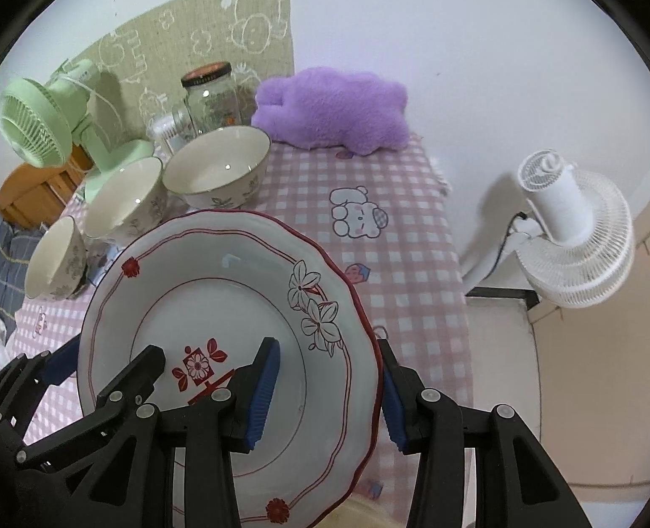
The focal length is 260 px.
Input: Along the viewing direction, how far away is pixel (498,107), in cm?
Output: 32.6 centimeters
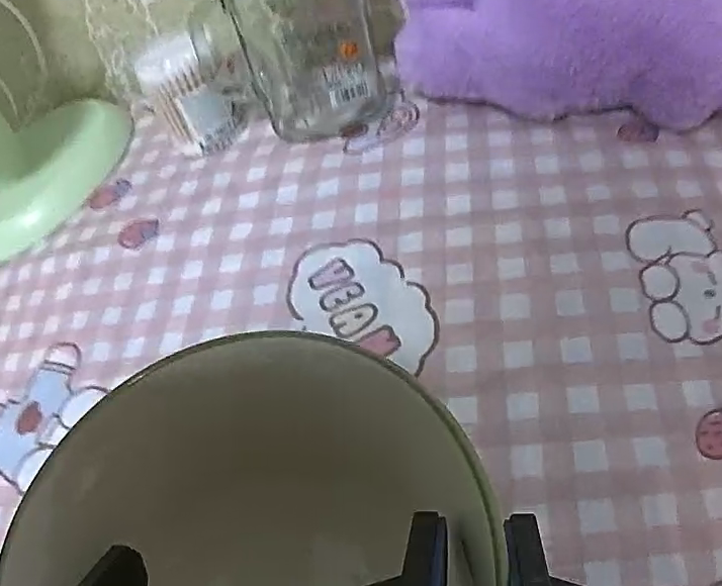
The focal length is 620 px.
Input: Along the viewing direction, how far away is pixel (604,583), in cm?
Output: 18.5 centimeters
